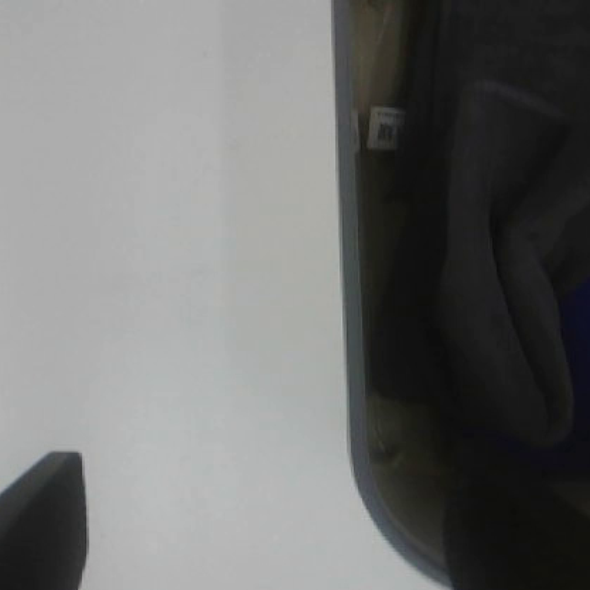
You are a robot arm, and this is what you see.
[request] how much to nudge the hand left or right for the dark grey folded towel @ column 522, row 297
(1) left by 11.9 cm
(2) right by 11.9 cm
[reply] (2)
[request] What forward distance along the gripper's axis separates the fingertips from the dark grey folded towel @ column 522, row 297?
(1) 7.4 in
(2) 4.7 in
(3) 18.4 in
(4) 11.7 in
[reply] (1)
